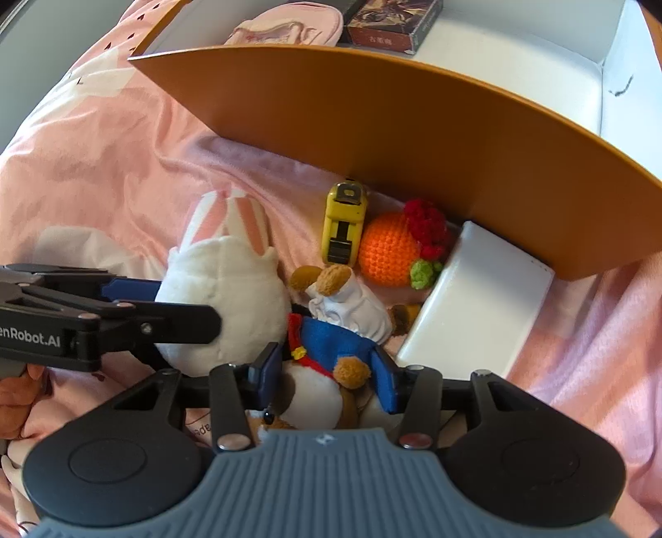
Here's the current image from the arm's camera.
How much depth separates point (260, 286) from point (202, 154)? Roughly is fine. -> Just about 0.07 m.
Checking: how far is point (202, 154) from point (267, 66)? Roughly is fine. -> Roughly 0.15 m in a straight line.
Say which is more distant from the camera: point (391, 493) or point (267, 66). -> Point (267, 66) sits farther back.
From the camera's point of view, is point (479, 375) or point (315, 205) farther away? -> Point (315, 205) is deeper.
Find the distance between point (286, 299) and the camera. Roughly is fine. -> Roughly 0.17 m from the viewpoint.
